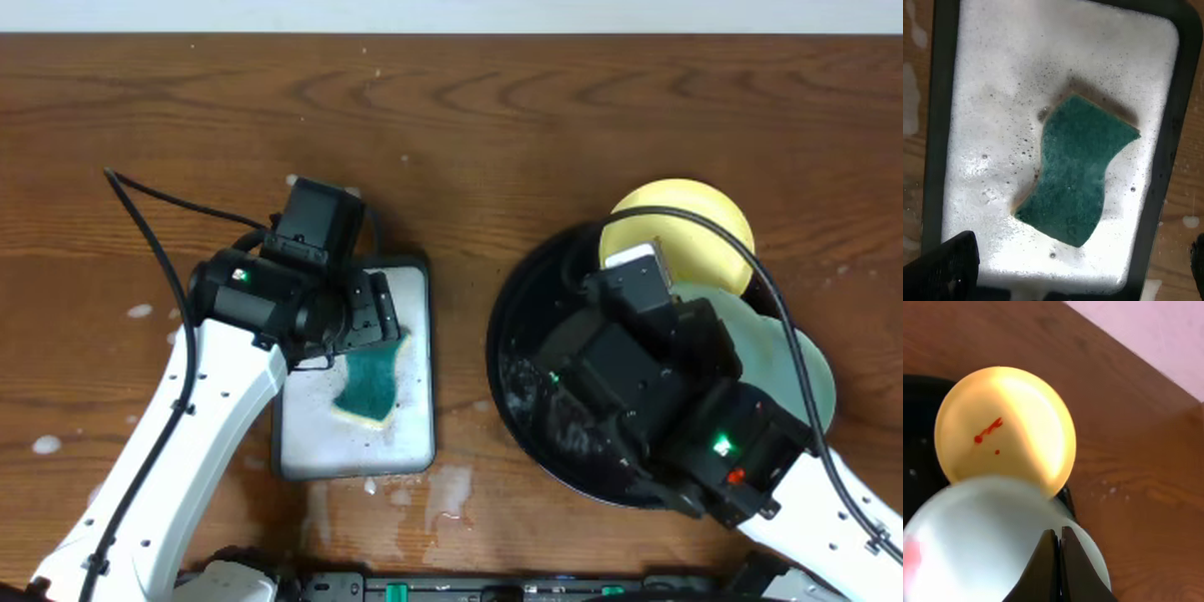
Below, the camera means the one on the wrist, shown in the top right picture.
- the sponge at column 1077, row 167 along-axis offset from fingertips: 12.5 cm
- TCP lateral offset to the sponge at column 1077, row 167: left 0.6 cm
